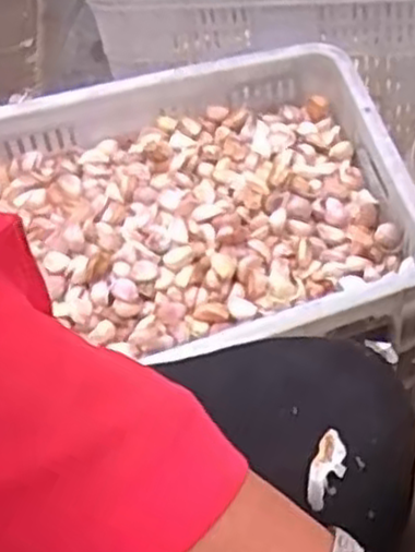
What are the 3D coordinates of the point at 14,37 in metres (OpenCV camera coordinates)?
(-0.396, -0.495, 1.644)

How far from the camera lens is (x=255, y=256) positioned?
742mm

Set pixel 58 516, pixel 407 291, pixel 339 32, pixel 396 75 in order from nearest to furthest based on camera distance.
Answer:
1. pixel 58 516
2. pixel 407 291
3. pixel 339 32
4. pixel 396 75

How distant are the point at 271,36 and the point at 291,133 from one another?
0.803 ft

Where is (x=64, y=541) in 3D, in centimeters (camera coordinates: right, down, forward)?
(-4.3, 8.1, 25.1)

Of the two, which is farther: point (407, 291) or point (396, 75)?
point (396, 75)

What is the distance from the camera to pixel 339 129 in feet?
2.93

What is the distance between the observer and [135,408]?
259 millimetres

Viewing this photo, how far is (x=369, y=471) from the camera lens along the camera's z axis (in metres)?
0.40

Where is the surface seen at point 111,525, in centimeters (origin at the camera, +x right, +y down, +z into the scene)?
(-2.9, 7.6, 25.1)

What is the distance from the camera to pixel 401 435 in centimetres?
41.2

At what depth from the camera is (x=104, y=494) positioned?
0.816 ft

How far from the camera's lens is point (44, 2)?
5.293ft

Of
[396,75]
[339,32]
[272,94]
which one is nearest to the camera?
[272,94]

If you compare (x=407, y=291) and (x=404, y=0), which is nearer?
(x=407, y=291)

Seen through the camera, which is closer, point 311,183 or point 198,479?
point 198,479

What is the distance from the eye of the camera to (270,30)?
41.50 inches

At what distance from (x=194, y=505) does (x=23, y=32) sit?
152.2cm

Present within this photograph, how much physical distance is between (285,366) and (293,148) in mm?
485

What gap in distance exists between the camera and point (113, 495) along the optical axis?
24.9cm

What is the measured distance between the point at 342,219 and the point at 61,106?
35.2cm

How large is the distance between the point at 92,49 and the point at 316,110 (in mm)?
686

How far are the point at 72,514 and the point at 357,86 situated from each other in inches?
27.66
